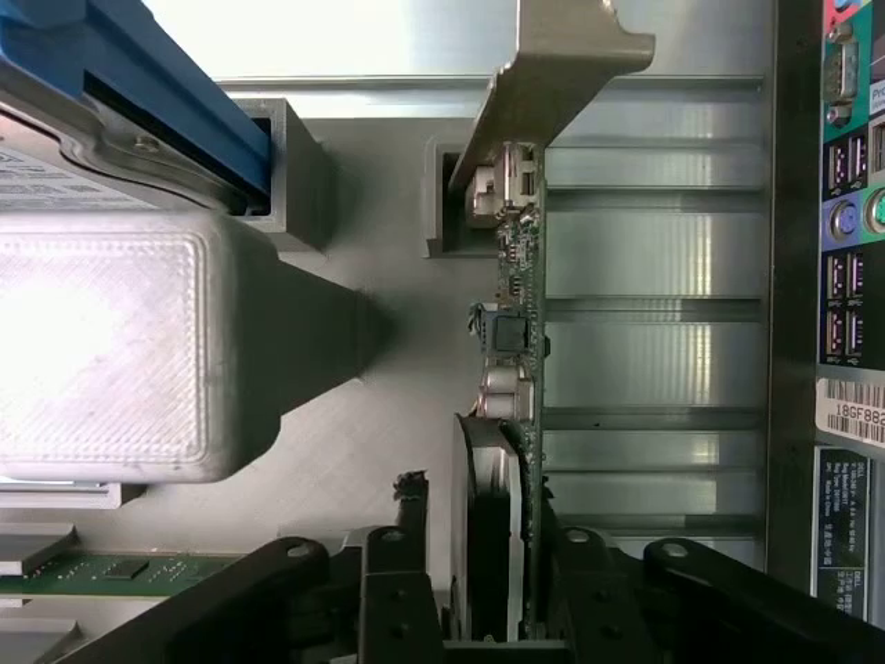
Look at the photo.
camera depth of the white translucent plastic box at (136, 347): 5 centimetres.
